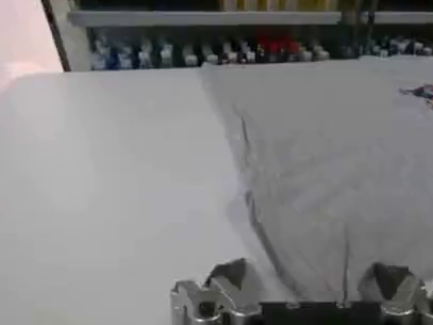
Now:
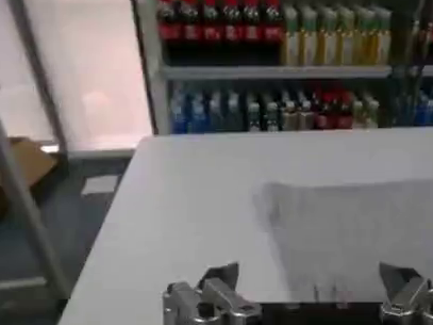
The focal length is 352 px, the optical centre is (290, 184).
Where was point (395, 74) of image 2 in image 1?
[345, 20]
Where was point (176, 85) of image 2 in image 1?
[98, 37]
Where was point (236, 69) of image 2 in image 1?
[166, 14]
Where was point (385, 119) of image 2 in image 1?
hidden
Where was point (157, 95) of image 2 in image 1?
[73, 46]
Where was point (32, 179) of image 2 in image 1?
out of view
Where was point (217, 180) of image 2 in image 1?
[117, 122]
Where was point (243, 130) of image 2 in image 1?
hidden
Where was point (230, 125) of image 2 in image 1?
hidden
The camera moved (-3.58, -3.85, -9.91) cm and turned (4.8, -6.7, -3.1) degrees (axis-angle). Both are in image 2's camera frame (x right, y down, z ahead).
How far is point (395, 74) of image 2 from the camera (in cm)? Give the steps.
Same point in image 1: (345, 20)
Lens distortion: small
Without the rotation = (345, 20) rotated by (-4.8, 6.7, 3.1) degrees = (394, 55)
Parallax in y = 55 - 74 = -19 px
Pixels from centre = 55 - 184 = -129 px
Depth = (focal length * move down - pixels from centre * move ahead) / parallax = (352 * (-3.85) - (-129) * (-9.91)) / (-19) = (-1355.2 - 1278.39) / (-19) = -2633.59 / (-19) = 138.6 cm
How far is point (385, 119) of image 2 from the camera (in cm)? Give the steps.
Same point in image 1: hidden, so can't triangulate
Depth by eye ~ 151.4 cm
